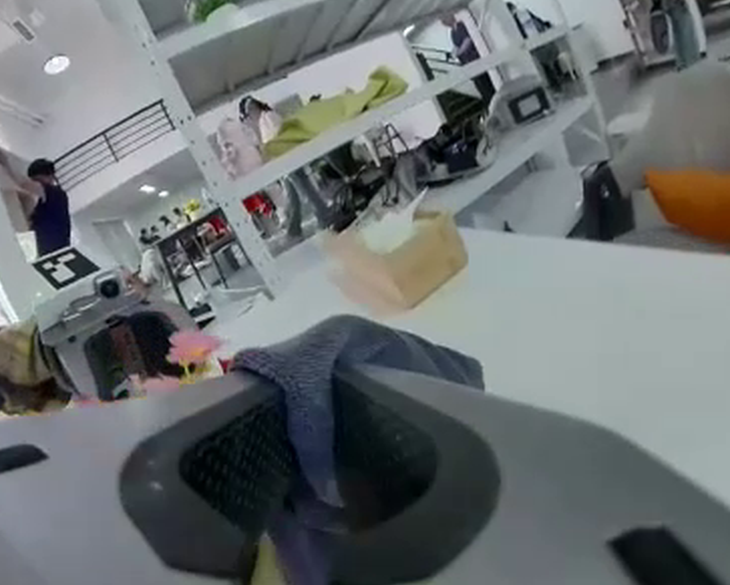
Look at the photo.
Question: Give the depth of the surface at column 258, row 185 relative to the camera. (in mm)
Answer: Approximately 716 millimetres.

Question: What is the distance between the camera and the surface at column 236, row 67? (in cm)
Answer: Approximately 86.5 centimetres.

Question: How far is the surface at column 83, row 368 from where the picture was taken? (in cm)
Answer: Approximately 18.9 centimetres.

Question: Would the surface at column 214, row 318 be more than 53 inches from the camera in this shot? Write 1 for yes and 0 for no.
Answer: 1

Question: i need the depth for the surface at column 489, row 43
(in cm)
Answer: Approximately 157.5 centimetres.

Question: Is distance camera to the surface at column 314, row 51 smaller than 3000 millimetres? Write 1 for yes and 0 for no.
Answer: 1

